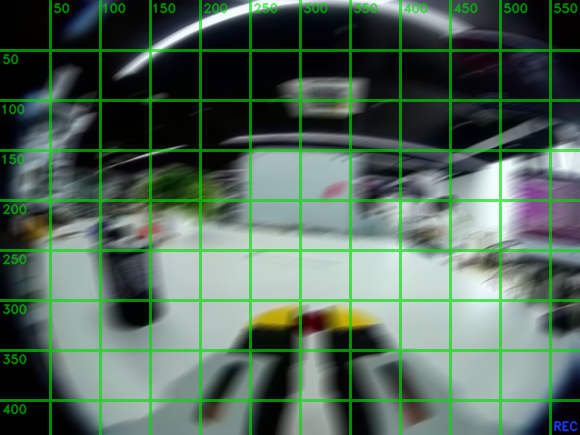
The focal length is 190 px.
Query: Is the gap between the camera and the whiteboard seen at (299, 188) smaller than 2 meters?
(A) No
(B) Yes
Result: (B)
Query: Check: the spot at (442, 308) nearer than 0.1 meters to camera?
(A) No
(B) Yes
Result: (A)
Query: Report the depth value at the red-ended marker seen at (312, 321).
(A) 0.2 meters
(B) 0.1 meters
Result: (B)
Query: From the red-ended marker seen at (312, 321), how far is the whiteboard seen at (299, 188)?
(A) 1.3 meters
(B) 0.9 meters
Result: (A)
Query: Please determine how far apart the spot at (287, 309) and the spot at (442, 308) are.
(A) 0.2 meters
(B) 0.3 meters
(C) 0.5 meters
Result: (B)
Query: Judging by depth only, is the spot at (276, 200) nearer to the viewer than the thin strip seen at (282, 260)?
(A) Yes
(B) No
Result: (B)
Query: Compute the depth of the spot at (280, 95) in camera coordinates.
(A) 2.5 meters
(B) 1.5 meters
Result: (A)
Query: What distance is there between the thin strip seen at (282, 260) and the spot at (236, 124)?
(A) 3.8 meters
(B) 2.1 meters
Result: (A)
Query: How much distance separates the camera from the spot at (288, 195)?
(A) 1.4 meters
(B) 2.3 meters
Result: (A)
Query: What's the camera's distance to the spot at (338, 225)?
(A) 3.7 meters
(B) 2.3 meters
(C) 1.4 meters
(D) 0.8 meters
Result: (C)
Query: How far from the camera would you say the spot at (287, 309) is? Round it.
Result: 0.1 meters
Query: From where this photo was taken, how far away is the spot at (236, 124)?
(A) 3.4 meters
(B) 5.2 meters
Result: (A)
